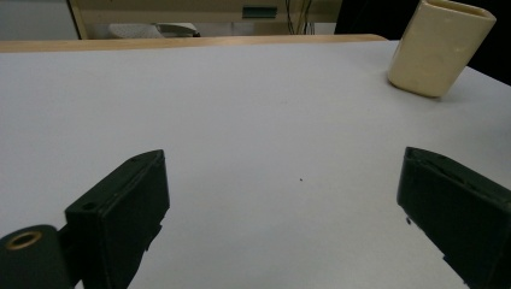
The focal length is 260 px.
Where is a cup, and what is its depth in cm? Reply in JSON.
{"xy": [439, 48], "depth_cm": 32.7}
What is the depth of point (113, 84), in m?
0.295
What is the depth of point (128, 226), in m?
0.068
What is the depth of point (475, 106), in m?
0.370
